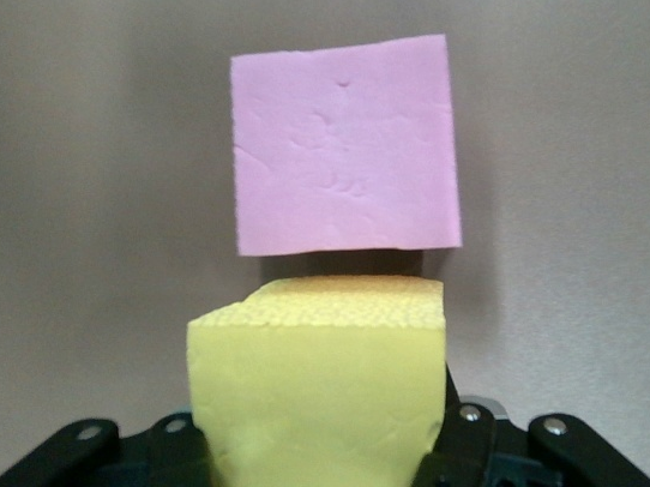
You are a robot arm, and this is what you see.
Going straight from the light pink block located at <345, 145> to the yellow block located at <318, 385> covers 0.065 metres.
From the lens, the yellow block located at <318, 385> is about 0.097 metres away.
The span of the light pink block located at <345, 145> from edge to edge is 0.064 metres.
